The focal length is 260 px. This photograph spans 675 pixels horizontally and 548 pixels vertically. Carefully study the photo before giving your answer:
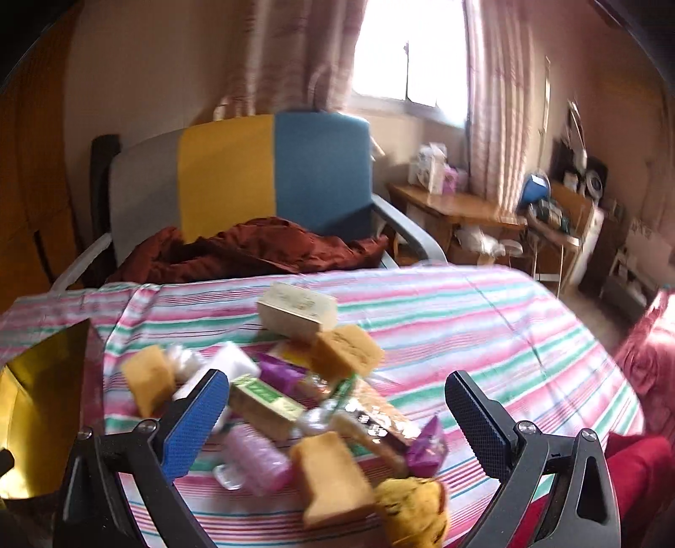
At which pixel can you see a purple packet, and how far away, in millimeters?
[428,447], 180 millimeters

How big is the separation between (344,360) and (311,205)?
2.562 feet

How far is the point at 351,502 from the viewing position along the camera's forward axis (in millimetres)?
146

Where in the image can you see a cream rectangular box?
(298,312)

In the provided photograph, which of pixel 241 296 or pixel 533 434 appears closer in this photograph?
pixel 533 434

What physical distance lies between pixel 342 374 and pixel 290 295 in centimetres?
13.4

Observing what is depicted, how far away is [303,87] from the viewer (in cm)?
81.3

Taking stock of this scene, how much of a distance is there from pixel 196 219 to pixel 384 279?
0.771 meters

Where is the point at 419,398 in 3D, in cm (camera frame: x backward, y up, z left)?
(-27.8, -12.2, -9.8)

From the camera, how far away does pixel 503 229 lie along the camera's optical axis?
1028 mm

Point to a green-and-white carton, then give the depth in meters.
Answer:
(266,401), 0.221 meters

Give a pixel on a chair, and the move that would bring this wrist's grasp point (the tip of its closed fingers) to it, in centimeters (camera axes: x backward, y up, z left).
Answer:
(228, 173), offset (-69.3, 48.5, 39.9)

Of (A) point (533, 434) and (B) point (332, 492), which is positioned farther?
(B) point (332, 492)

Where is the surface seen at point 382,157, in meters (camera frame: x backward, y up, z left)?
(-1.189, 0.709, -0.234)

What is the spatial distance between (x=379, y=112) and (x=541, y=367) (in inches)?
49.98

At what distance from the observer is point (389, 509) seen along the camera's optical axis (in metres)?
0.135

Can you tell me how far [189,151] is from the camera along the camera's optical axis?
76.1 cm

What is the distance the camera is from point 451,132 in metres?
1.152

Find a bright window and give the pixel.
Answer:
(405, 51)

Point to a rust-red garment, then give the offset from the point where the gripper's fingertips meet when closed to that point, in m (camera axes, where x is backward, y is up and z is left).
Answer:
(253,249), offset (-0.434, 0.140, 0.189)

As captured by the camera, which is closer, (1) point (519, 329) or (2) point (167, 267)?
(1) point (519, 329)

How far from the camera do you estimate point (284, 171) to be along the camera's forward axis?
0.865 m

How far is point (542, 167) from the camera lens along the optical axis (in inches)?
51.22
